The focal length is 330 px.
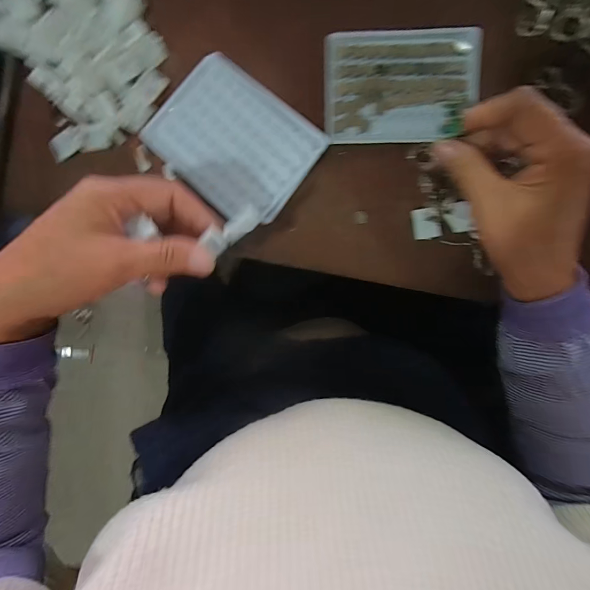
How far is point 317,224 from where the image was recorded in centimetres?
30.7

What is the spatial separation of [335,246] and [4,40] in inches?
13.85

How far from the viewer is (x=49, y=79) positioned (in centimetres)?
29.8

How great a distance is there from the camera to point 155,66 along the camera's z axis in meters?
0.303

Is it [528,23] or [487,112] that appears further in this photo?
[528,23]

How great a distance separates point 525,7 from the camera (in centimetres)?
28.8

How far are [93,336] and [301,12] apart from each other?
1.126 meters

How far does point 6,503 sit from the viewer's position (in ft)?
0.793

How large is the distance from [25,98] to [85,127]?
3.17 inches

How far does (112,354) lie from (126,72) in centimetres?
102.2

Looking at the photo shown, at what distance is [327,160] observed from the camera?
302 mm

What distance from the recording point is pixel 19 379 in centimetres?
21.2

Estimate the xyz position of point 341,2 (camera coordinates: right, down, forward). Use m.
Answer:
(0.047, -0.299, 0.336)

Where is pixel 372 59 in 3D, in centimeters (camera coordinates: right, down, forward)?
(7.0, -21.2, 29.5)

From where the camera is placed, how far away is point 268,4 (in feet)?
1.101

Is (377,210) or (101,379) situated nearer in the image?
(377,210)

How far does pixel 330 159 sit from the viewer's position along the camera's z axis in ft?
0.991

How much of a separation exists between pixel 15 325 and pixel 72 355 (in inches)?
42.37

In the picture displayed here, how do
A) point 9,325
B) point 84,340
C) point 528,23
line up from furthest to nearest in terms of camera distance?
point 84,340 → point 528,23 → point 9,325

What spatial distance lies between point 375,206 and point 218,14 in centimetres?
24.8

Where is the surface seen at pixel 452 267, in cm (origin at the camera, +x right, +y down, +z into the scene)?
(14.2, -2.5, 29.6)

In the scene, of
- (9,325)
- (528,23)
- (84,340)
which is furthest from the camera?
(84,340)

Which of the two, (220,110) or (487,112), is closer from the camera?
(487,112)
